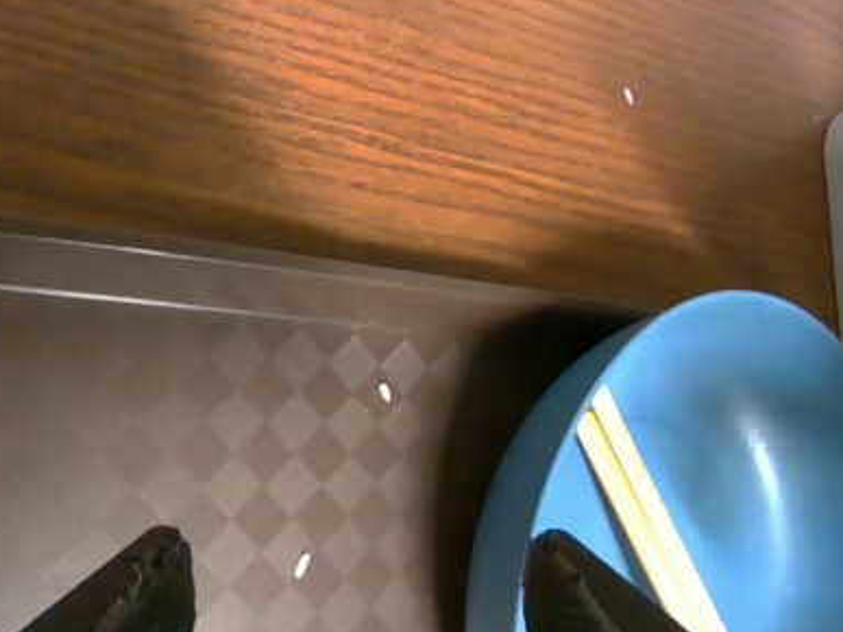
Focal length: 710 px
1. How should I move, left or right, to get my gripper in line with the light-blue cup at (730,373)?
Right.
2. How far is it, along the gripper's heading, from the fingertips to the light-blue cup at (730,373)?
15.8 cm.
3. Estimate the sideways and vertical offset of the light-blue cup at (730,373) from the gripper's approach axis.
14.1 cm right; 6.3 cm down.
